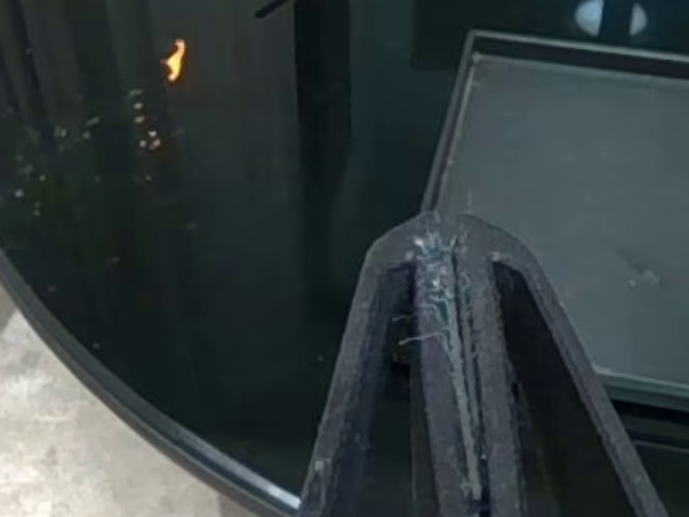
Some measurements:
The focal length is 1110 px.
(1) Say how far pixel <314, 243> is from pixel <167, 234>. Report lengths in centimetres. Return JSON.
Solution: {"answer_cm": 7.3}
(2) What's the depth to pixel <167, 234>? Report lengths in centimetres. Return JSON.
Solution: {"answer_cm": 55.7}
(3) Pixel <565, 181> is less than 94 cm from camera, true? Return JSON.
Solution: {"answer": true}
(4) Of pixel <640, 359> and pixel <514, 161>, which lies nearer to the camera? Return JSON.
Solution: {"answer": "pixel <640, 359>"}
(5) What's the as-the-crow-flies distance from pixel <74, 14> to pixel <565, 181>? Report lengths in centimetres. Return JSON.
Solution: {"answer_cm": 33.0}
